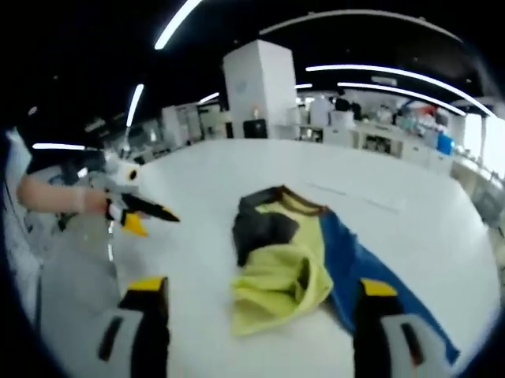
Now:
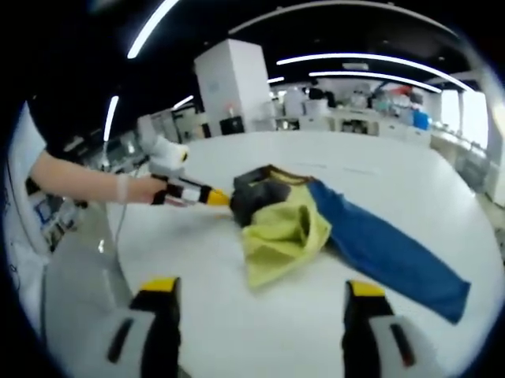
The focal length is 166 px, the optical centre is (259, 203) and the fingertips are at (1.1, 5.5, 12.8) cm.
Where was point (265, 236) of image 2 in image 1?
[257, 286]
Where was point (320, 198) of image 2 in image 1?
[331, 238]
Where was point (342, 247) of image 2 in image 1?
[339, 306]
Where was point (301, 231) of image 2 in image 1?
[297, 288]
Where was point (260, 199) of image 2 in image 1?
[261, 237]
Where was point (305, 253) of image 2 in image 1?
[298, 311]
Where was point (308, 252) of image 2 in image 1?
[301, 310]
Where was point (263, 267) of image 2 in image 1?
[251, 314]
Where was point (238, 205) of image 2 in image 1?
[238, 235]
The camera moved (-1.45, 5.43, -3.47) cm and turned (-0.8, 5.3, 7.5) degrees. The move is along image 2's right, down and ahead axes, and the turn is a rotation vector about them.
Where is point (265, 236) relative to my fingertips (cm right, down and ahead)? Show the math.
In image 1: (257, 286)
Lens distortion: too large to triangulate
Estimated depth ≈ 22.8 cm
Right of the camera = (x - centre x) · depth / focal length = (265 - 259) · 22.8 / 166 = 0.8 cm
Down from the camera = (y - centre y) · depth / focal length = (236 - 203) · 22.8 / 166 = 4.5 cm
From the fingertips = (right, down, depth) - fingertips = (0.8, 4.5, 22.8) - (1.1, 5.5, 12.8) = (-0.3, -1.0, 10.0) cm
Would the fingertips close on that exact spot? no
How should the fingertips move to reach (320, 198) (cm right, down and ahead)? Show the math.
In image 1: (331, 238)
Lens distortion: small
With the camera's turn undone = (331, 238) rotated by (0.8, -5.3, -7.5) degrees = (317, 226)
Shift in y = 226 - 198 = 28 px
Pixels from centre = 226 - 203 = 23 px
Depth = (focal length · move down - pixels from centre · move ahead) / shift = (166 · 5.43 - 23 · (-3.47)) / 28 = (901.38 - (-79.81)) / 28 = 981.19 / 28 = 35.0 cm
Right of the camera ≈ 13.6 cm
Down from the camera ≈ -1.0 cm
From the fingertips = (right, down, depth) - fingertips = (13.6, -1.0, 35.0) - (1.1, 5.5, 12.8) = (12.5, -6.5, 22.2) cm
Would the fingertips close on that exact spot? no
